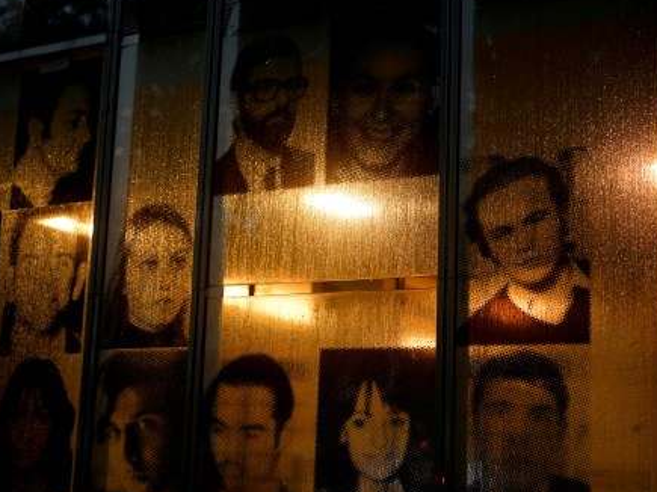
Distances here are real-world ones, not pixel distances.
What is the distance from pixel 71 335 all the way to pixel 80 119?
1241 millimetres

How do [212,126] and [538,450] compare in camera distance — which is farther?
[212,126]

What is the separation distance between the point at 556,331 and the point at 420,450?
0.83 metres

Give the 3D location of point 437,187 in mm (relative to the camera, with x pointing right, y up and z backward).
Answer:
(515, 277, -5979)

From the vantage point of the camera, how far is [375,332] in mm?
5964

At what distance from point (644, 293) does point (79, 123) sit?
331 centimetres

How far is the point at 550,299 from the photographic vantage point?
220 inches

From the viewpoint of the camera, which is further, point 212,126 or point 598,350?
point 212,126

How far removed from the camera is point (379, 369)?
19.4 feet

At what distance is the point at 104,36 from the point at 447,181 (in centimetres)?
235

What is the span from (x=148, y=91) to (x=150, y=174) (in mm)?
490

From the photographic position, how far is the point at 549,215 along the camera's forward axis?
224 inches

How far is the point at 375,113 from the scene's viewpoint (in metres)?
6.23

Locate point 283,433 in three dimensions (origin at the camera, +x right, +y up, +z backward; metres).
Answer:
(-0.22, -0.91, -6.09)

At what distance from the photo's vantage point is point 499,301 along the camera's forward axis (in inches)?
226

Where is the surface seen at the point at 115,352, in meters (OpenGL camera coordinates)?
(-1.13, -0.56, -6.61)

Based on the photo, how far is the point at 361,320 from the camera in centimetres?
600

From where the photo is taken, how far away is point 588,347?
550 cm

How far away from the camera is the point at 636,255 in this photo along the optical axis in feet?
18.0

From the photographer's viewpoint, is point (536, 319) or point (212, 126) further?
point (212, 126)

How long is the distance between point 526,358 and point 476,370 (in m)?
0.25
